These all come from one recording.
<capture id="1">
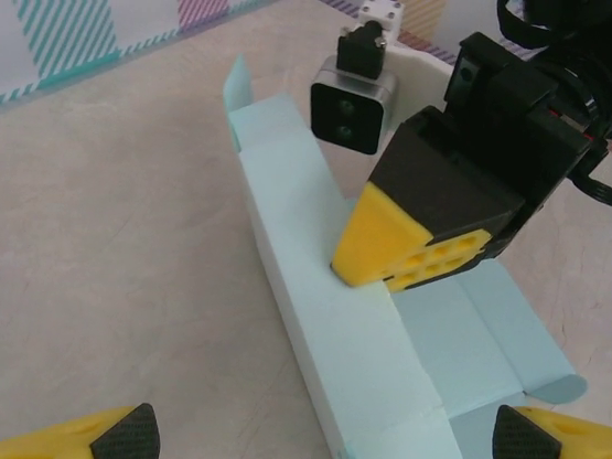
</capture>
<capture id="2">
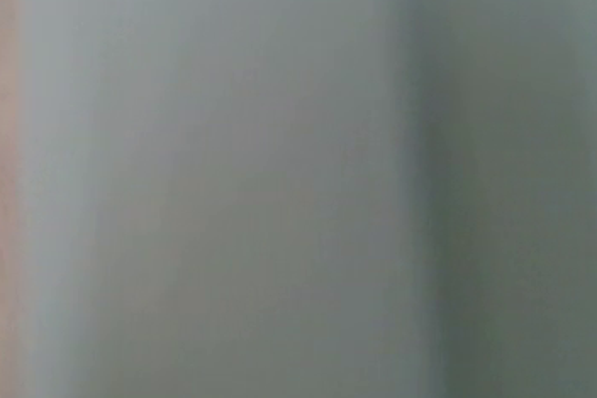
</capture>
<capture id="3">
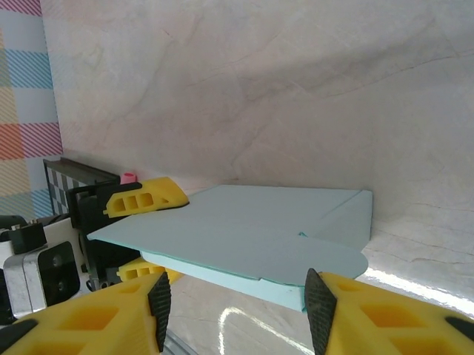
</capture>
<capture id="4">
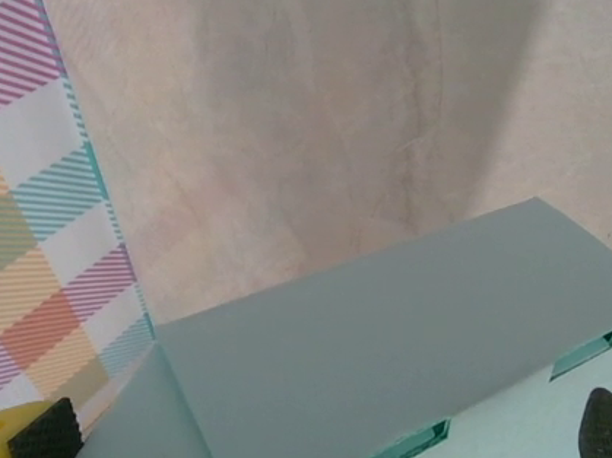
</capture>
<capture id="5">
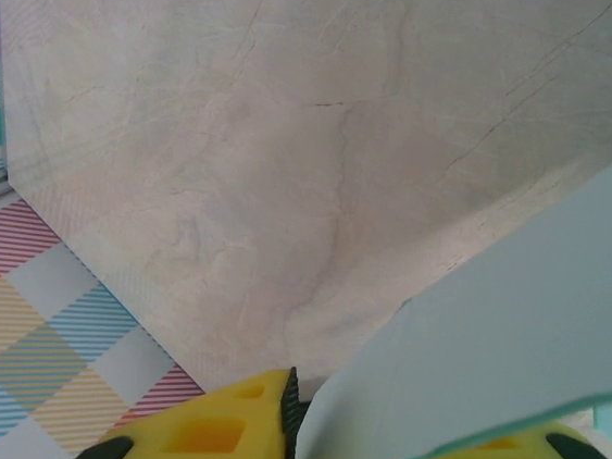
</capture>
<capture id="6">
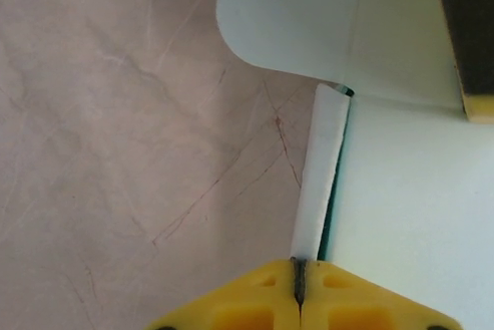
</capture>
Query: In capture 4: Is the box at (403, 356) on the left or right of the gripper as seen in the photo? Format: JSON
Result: {"value": "right"}
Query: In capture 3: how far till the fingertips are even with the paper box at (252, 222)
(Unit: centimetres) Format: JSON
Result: {"value_cm": 8.1}
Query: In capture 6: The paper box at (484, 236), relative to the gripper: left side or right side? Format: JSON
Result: {"value": "right"}
